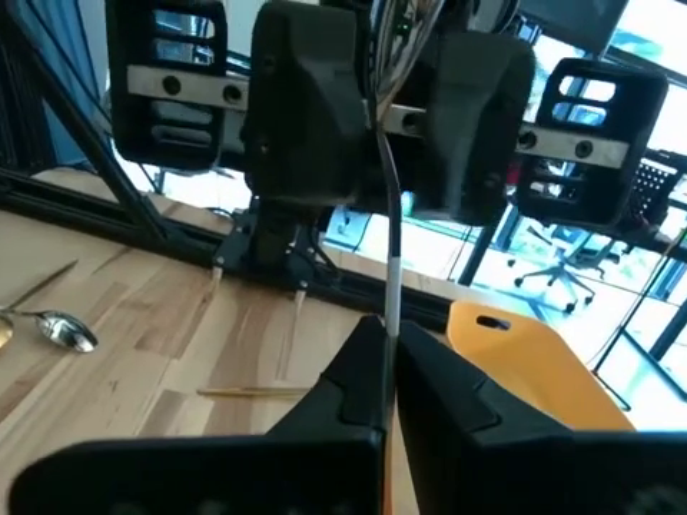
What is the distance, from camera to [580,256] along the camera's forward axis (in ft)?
10.67

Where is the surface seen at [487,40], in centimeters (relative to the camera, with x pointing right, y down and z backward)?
(4.3, -6.4, -13.5)

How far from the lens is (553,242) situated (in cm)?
332.5

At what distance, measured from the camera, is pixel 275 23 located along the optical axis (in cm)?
13.4

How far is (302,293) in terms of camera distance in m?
0.59

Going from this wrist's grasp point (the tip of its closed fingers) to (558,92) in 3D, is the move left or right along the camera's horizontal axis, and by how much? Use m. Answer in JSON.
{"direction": "right", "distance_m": 0.063}

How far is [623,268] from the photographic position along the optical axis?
3.26 meters

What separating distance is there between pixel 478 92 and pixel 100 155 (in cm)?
51.1

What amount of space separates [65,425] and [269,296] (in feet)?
0.91

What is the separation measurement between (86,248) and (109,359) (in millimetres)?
202

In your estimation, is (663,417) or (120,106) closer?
(120,106)

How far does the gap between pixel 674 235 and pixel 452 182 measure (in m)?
2.66

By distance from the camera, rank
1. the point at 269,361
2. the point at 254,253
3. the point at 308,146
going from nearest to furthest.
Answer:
the point at 308,146
the point at 269,361
the point at 254,253

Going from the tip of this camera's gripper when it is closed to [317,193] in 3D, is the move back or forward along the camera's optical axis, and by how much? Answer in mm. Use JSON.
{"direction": "forward", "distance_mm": 41}

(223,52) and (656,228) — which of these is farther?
(656,228)

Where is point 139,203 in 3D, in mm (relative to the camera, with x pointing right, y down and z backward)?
(-249, -66, -569)

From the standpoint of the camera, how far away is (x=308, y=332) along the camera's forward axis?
539mm

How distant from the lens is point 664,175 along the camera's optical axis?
2.02 metres

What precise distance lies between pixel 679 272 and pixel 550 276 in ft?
2.88

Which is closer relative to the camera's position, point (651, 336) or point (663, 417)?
point (663, 417)

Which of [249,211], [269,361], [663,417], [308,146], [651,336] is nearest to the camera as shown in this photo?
[308,146]

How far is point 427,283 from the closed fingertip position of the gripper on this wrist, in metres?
0.63

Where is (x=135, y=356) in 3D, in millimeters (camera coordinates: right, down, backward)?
(-187, 89, -419)

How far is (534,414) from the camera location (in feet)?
0.20

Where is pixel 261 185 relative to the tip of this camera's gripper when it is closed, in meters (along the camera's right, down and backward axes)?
(-0.040, -0.042, -0.043)

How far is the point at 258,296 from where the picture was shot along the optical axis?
57.3 centimetres

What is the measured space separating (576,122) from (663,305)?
4.01 metres
